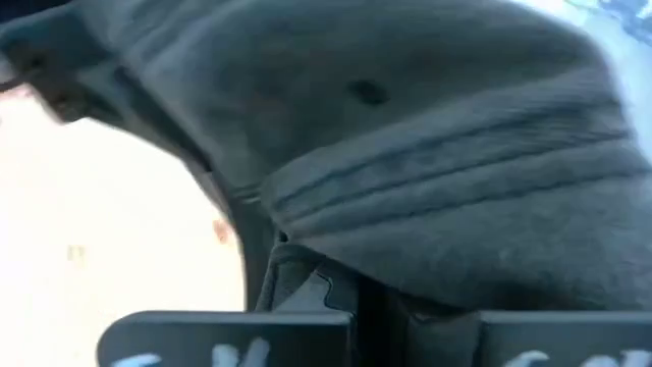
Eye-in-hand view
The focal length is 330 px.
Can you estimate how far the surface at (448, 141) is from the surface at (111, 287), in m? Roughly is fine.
Straight-line distance, the surface at (111, 287) to the surface at (448, 141): 0.29 metres.

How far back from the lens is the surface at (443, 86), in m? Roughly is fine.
Looking through the camera, the surface at (443, 86) is about 0.07 metres away.

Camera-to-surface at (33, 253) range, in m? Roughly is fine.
The estimated depth of the surface at (33, 253) from the camera is 0.27 metres.

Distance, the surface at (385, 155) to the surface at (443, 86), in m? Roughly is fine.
distance from the surface at (385, 155) to the surface at (443, 86) is roughly 0.02 metres

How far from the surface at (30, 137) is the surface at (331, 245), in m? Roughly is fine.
A straight line from the surface at (331, 245) to the surface at (30, 137) would be 0.40 metres long.

